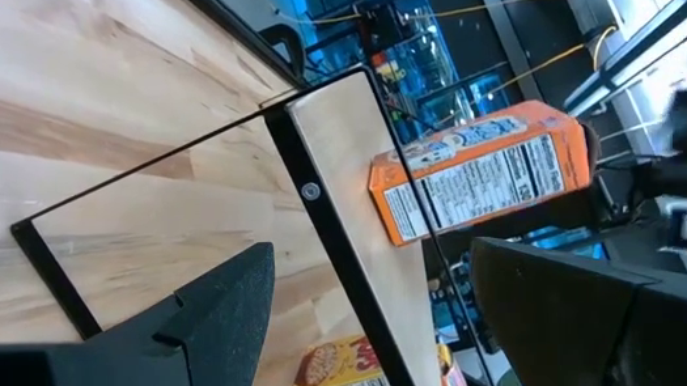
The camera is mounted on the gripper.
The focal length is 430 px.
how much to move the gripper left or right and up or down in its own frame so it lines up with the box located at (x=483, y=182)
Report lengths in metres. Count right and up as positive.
[0.073, -0.023]
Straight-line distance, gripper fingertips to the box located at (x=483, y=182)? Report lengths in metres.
0.144
